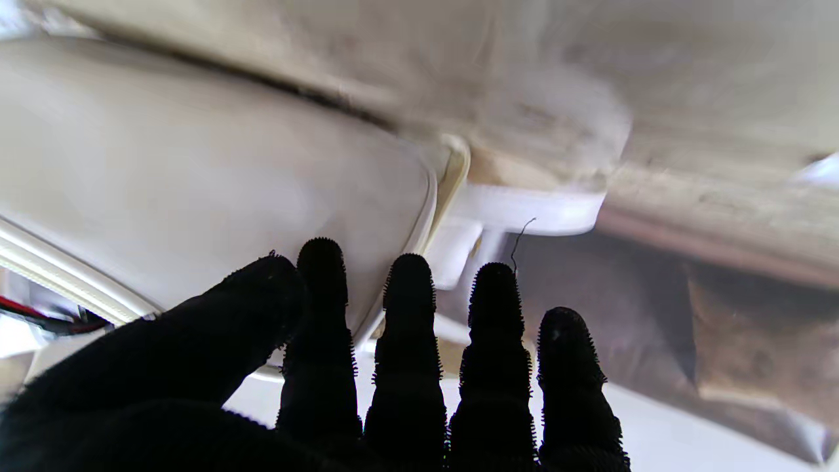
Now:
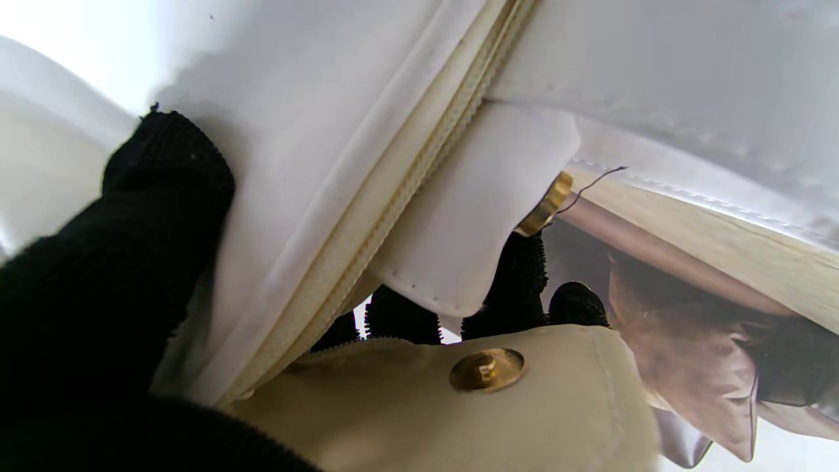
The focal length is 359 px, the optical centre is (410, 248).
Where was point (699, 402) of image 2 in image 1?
[816, 397]
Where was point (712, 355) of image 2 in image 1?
[820, 347]
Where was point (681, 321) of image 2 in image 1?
[776, 317]
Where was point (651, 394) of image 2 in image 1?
[759, 395]
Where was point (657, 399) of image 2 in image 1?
[767, 399]
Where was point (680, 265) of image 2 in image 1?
[762, 263]
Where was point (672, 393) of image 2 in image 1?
[783, 391]
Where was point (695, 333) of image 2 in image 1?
[796, 327]
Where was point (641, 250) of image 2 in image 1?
[716, 254]
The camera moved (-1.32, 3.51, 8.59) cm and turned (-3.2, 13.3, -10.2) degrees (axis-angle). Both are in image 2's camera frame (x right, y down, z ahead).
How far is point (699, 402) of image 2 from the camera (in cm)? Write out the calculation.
Match in image 1: (816, 397)
Lens distortion: too large to triangulate
Depth: about 40.3 cm
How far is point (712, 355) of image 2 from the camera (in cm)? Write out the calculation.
Match in image 1: (820, 347)
Lens distortion: too large to triangulate
Depth: about 40.4 cm
